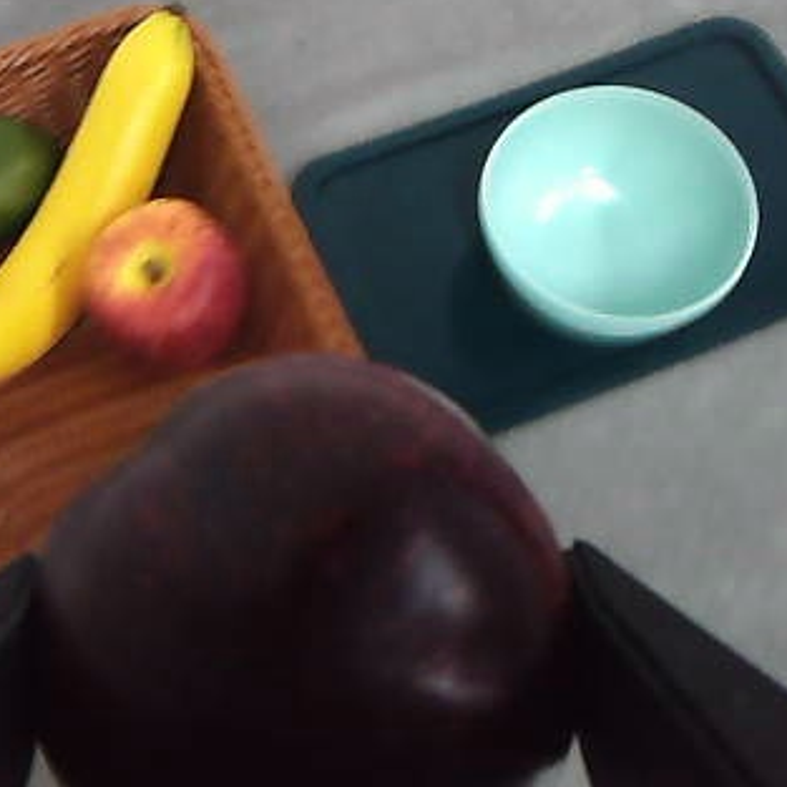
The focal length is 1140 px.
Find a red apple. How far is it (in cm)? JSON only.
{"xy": [167, 270], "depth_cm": 47.4}
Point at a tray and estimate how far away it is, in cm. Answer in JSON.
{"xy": [388, 204], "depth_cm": 57.6}
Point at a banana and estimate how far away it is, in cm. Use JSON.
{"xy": [21, 313], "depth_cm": 48.3}
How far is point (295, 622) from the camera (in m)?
0.098
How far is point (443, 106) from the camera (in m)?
0.605
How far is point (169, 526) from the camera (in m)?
0.106
